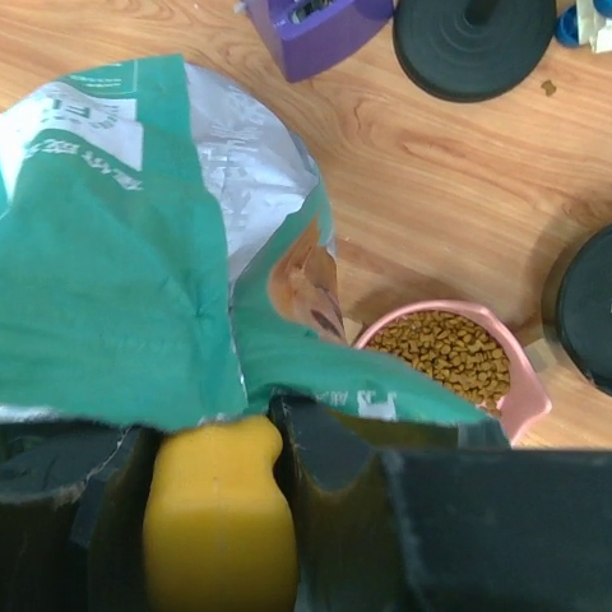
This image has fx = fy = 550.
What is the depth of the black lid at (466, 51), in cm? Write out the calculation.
Real size: about 10.1 cm
Opposite edges: (395, 51), (545, 51)
Apparent size = 545 - 395 = 150 px
Depth = focal length * real size / apparent size = 550 * 10.1 / 150 = 37.0 cm
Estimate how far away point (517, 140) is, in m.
0.399
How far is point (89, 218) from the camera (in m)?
0.119
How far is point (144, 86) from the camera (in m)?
0.184
